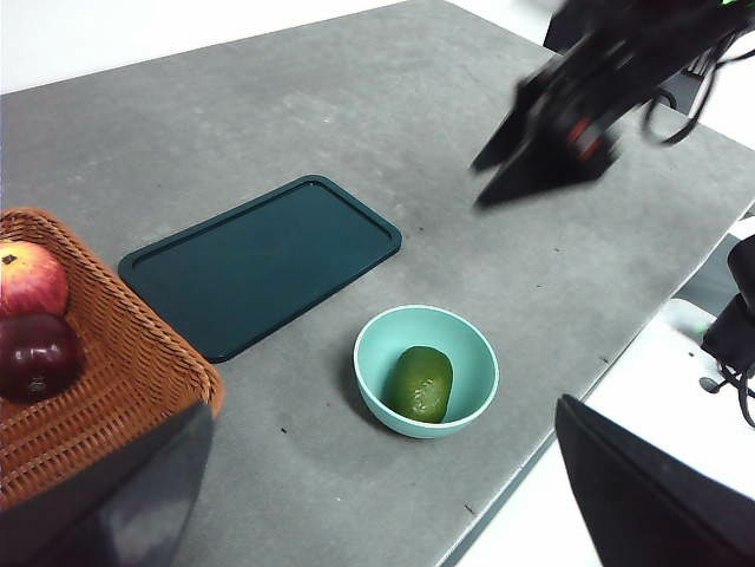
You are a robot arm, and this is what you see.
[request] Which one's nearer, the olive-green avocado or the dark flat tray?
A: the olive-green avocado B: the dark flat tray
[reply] A
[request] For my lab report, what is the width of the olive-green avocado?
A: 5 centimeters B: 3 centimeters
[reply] A
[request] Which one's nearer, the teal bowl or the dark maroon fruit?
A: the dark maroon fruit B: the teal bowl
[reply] A
